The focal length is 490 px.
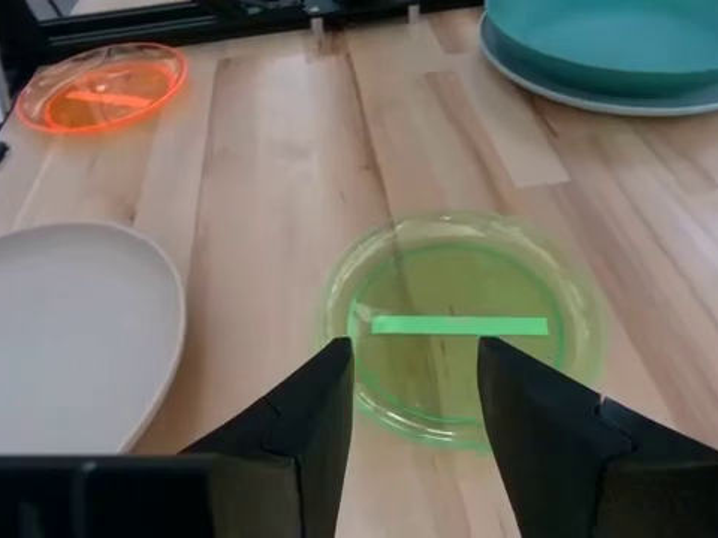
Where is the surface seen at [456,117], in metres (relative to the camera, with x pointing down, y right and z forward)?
(-0.125, 0.081, 0.400)

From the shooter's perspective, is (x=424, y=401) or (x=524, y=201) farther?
(x=524, y=201)

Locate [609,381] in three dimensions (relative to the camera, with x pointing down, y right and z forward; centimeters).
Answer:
(5.7, 12.8, 24.1)

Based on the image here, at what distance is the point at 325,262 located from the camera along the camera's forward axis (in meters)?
0.311

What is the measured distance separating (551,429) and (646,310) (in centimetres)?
23.5

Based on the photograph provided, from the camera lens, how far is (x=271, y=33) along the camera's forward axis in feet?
1.726

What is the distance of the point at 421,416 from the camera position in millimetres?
239

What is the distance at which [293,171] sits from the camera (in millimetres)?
372

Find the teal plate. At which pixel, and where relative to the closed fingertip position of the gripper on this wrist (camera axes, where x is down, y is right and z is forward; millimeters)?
(636,35), offset (-239, 247, 337)

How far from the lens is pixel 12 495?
35 mm

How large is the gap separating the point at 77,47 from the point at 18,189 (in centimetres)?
21.8

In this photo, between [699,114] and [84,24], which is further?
[84,24]

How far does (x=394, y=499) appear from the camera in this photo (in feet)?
0.708

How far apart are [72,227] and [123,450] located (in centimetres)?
16.2

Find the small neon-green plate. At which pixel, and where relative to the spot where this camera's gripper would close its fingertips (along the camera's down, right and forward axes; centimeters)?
[455, 323], offset (1.1, 4.0, 16.3)

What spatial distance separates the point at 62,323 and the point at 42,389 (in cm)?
4.4

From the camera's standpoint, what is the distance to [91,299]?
304 millimetres

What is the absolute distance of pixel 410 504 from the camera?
21.4cm
